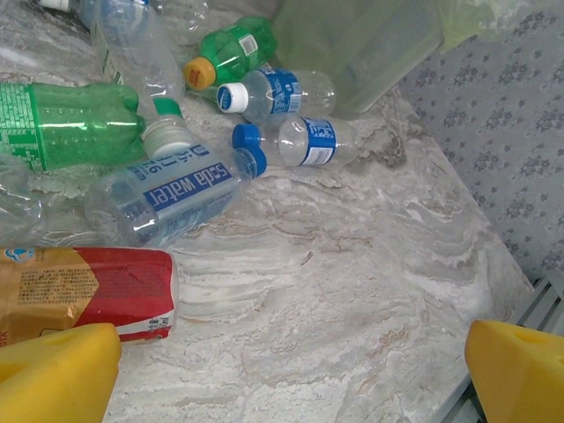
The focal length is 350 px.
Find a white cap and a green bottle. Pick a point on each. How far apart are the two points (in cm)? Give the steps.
White cap: pixel (232, 94), depth ≈ 35.8 cm
Green bottle: pixel (57, 127), depth ≈ 22.7 cm
Difference across the image ≈ 11.6 cm
Depth difference = 35.8 − 22.7 = 13.1 cm
Distance = √(difference across the image² + depth difference²) = √(11.6² + 13.1²) = 17.5 cm
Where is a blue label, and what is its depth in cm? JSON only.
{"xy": [285, 85], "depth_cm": 38.6}
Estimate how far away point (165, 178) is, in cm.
24.8
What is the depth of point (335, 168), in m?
0.467
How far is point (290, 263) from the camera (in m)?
0.347
